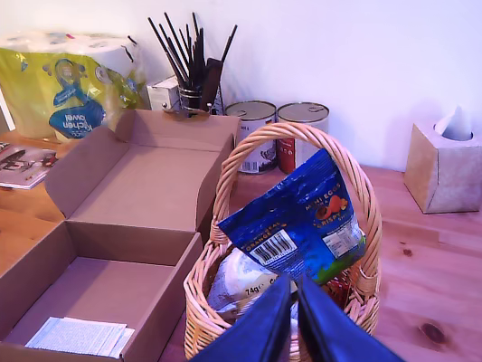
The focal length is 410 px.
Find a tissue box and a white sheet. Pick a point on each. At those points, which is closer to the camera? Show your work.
Tissue box: pixel (448, 166), depth ≈ 63.8 cm
White sheet: pixel (78, 336), depth ≈ 48.1 cm
Comparison: 48.1 < 63.8
Answer: white sheet
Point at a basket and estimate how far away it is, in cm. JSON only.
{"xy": [204, 315], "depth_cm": 34.8}
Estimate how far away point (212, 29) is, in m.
0.794
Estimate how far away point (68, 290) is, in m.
0.547
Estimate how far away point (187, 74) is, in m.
0.770
